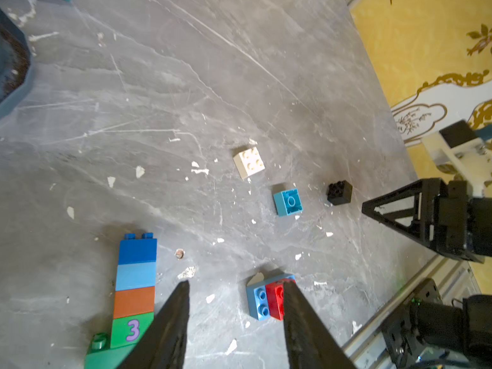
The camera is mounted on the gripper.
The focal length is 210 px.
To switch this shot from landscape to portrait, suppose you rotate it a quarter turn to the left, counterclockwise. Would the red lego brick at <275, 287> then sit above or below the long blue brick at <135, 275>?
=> above
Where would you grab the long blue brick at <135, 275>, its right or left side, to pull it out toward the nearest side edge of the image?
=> left
